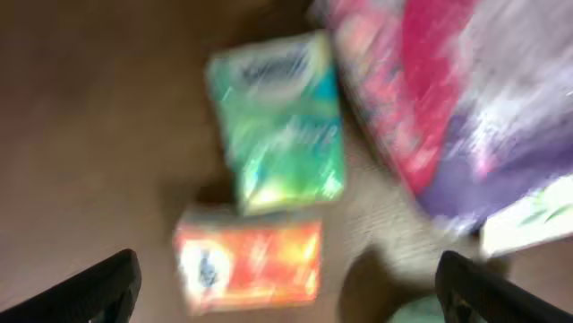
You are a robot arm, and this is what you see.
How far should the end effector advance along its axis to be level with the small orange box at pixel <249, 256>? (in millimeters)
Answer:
47
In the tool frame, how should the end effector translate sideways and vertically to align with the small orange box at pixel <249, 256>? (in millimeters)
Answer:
19 left, 39 down
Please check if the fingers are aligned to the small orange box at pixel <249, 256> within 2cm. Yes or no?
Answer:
no
